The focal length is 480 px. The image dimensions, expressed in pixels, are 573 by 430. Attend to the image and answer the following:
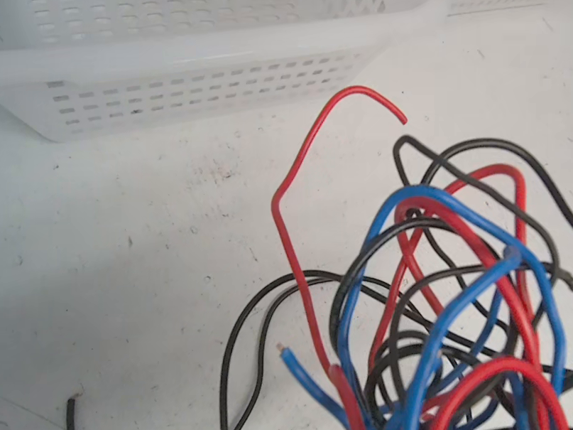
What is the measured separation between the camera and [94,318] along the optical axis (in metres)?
0.274

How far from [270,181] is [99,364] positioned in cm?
14.0

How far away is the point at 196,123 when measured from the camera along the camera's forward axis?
33.3 centimetres

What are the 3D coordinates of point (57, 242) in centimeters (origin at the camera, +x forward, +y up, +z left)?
(28.8, -1.6, 12.2)

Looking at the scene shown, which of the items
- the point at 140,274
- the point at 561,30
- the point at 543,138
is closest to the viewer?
the point at 140,274

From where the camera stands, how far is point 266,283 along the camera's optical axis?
294 millimetres

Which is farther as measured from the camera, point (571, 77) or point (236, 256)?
point (571, 77)

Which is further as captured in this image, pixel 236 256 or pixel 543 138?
pixel 543 138

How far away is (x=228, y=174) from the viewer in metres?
0.321

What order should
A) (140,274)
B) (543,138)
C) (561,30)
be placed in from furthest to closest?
(561,30)
(543,138)
(140,274)

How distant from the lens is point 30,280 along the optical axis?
278mm

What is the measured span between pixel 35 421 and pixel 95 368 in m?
0.032

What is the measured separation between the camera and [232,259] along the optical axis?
0.298m

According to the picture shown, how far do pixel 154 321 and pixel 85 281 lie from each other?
0.138ft

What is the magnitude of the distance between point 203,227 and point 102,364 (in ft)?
0.289

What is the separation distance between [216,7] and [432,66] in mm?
174

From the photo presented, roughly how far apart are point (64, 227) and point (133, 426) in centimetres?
11.0

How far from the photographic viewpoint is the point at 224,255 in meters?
0.298

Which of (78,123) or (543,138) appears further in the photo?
(543,138)

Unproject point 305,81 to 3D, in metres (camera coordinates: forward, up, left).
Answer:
(0.332, 0.084, -0.017)

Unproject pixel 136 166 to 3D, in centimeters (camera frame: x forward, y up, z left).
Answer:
(31.4, 2.5, 8.7)

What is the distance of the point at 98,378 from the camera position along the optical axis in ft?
0.858

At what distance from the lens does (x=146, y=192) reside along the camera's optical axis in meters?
0.308
